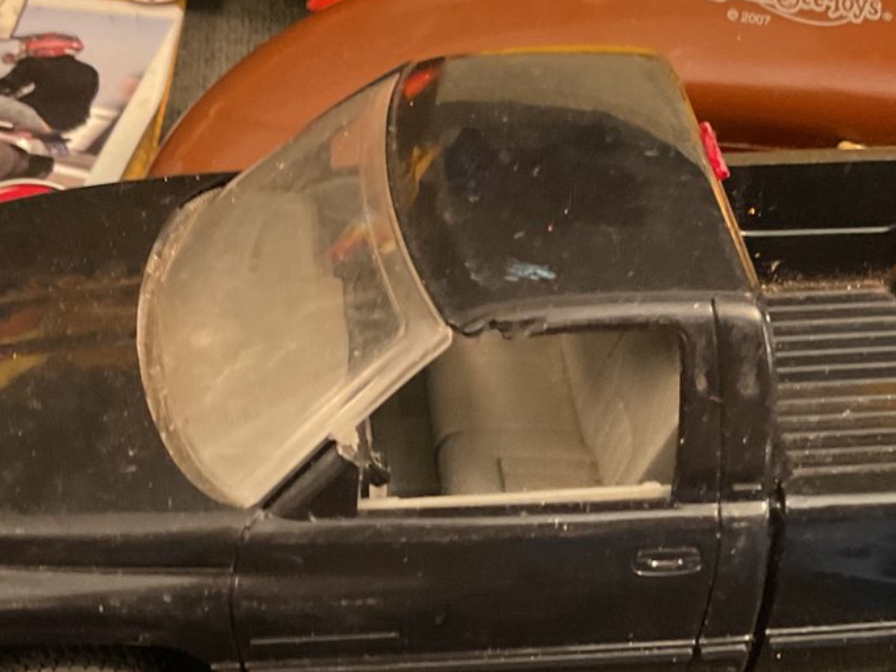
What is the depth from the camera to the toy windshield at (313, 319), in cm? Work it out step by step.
Edges: (400, 75), (220, 502)
True size parallel to the image plane ≈ 5.7 cm
Apparent size = sqrt((400 - 220)^2 + (502 - 75)^2) = 463 px
Focal length ≈ 1660 px
Distance from the camera = focal length * true size / apparent size = 1660 * 5.7 / 463 = 20.4 cm
